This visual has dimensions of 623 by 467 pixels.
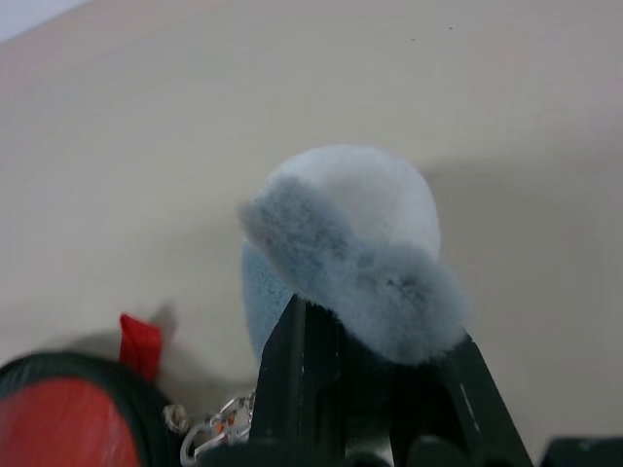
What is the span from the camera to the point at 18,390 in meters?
0.183

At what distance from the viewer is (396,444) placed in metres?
0.066

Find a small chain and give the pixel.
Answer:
[209, 439]

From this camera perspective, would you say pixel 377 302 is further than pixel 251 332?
No

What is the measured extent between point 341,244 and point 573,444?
0.042 m

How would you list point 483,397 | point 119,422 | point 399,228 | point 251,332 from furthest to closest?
1. point 119,422
2. point 251,332
3. point 399,228
4. point 483,397

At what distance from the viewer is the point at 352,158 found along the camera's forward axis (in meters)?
0.098

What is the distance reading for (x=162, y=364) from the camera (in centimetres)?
18.4

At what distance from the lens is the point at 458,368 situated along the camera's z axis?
0.199 ft

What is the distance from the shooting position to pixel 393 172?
9.9 cm

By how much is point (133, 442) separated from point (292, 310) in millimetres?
124

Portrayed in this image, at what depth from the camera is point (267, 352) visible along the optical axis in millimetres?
64

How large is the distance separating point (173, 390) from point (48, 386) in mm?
58

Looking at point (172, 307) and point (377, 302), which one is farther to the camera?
point (172, 307)

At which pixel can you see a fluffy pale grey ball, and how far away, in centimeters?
(350, 242), 6.3 centimeters

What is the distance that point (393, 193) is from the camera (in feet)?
0.311

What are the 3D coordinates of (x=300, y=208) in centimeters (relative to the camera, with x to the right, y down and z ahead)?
(-0.1, -0.4, 6.4)

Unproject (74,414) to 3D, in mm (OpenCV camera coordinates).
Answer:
(-101, 79, 165)
